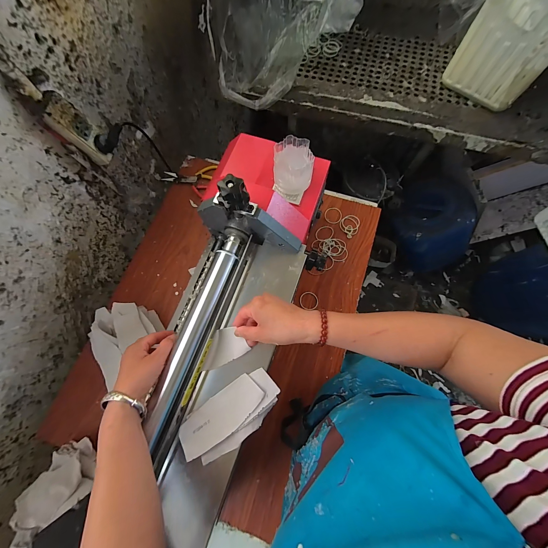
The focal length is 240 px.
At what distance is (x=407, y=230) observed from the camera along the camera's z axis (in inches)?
40.94

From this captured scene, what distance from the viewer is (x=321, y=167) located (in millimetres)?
505

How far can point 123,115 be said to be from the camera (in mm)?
629

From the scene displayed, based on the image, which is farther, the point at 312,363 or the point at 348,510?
the point at 312,363

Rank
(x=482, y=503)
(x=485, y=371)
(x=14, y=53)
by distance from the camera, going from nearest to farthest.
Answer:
(x=482, y=503) → (x=485, y=371) → (x=14, y=53)

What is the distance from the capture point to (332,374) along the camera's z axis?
1.857 feet

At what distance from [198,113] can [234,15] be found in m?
0.357

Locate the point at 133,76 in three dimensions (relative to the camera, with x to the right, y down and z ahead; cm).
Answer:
(-36.4, -51.0, 62.4)

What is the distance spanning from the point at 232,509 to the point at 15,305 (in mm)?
629

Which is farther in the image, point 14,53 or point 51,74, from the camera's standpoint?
point 51,74

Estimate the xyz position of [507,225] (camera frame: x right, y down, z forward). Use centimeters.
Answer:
(114.7, -23.8, 118.3)

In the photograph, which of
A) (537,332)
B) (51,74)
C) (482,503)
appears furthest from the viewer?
(537,332)

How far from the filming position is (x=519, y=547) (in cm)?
13.2

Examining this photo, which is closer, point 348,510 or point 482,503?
point 482,503

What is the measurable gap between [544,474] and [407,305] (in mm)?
1288

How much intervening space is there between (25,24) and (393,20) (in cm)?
97.9

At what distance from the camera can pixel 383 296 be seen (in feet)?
4.328

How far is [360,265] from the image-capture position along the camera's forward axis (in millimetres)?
637

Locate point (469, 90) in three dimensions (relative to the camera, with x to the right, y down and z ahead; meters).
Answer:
(0.516, -0.485, 0.637)

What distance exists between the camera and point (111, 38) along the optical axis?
21.59 inches

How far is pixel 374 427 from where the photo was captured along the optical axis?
9.27 inches

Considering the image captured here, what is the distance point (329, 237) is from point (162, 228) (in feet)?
1.547

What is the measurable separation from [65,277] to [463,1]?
1238mm
